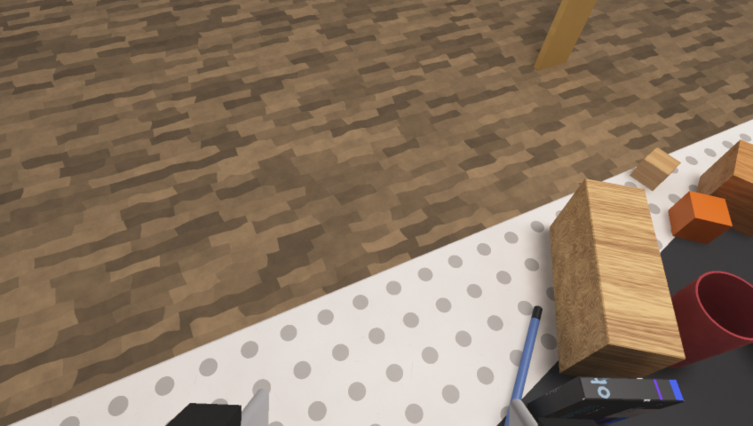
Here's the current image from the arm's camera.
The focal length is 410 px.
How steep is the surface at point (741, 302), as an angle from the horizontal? 89°
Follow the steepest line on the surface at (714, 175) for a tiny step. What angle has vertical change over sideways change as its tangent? 90°
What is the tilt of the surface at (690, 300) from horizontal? 89°
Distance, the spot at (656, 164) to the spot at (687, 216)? 6 cm
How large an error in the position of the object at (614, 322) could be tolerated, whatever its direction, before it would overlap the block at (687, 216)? 8 cm
